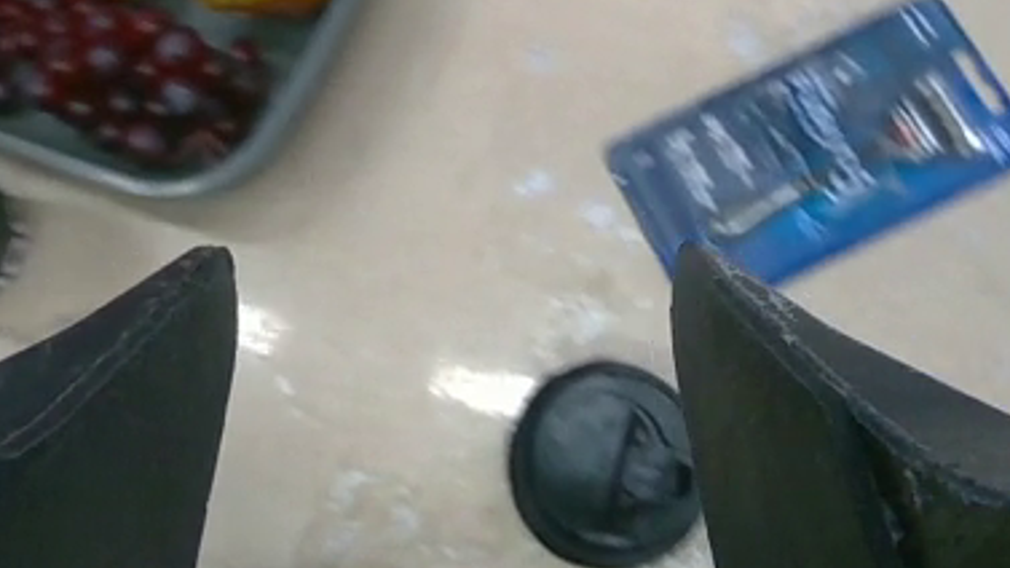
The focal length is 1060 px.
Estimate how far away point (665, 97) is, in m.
0.56
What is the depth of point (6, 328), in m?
0.55
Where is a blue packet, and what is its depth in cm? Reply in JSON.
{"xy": [805, 159], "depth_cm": 53.1}
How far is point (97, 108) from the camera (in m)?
0.53
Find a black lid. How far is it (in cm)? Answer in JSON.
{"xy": [604, 475], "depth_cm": 47.9}
